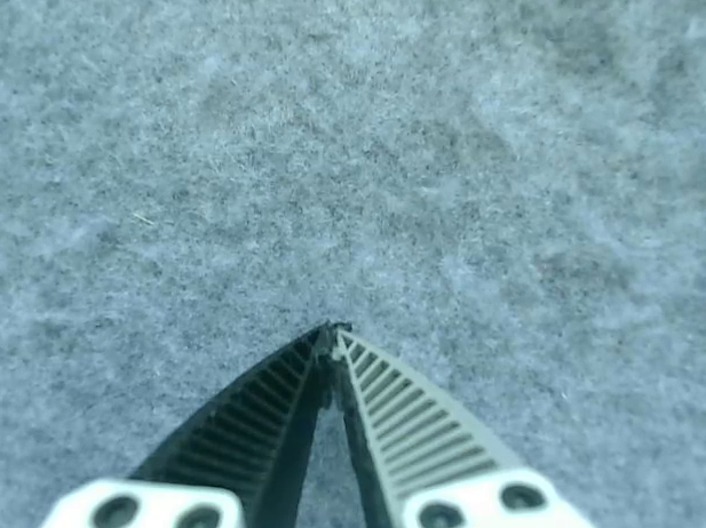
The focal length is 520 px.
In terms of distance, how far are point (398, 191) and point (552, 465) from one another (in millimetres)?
79

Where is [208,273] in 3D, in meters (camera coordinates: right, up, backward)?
(-0.038, -0.003, -0.138)

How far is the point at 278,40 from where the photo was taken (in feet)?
0.466

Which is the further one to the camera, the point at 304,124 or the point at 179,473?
the point at 304,124

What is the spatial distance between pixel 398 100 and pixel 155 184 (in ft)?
0.229

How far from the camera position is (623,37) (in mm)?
137

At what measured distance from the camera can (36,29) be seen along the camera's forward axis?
146 mm

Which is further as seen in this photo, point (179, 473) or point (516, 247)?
point (516, 247)

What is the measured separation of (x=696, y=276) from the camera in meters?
0.132

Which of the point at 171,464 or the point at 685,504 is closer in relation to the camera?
the point at 171,464

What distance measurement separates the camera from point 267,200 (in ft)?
0.454

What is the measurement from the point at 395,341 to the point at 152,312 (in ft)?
0.212

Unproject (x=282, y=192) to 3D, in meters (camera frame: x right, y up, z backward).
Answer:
(-0.019, 0.019, -0.139)

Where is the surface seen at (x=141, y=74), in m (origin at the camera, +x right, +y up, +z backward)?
(-0.059, 0.052, -0.143)

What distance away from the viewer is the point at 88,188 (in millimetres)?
141

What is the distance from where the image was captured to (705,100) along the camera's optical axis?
0.135 m

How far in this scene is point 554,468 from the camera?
12.8cm

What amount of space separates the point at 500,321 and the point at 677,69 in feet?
0.268

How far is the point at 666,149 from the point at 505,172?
0.042 metres

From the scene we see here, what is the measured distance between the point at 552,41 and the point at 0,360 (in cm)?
17.0

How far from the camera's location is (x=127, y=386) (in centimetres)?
13.6
